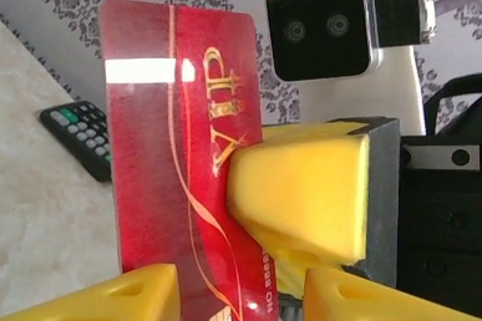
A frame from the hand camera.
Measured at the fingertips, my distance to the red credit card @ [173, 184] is 2.5 centimeters.
